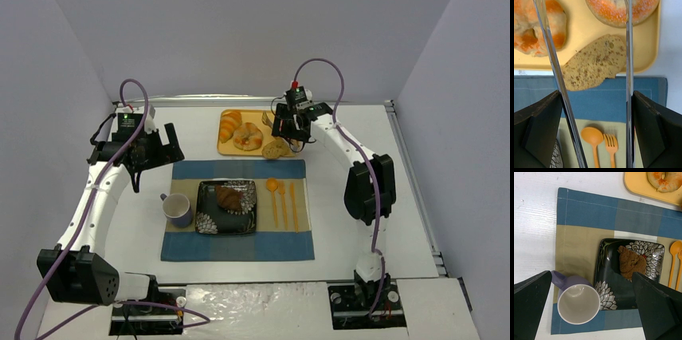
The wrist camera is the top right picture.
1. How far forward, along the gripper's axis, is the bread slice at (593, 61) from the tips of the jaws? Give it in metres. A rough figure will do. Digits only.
0.07
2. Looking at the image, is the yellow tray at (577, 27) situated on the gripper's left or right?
left
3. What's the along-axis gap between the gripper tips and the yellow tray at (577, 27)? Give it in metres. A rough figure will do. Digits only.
0.14
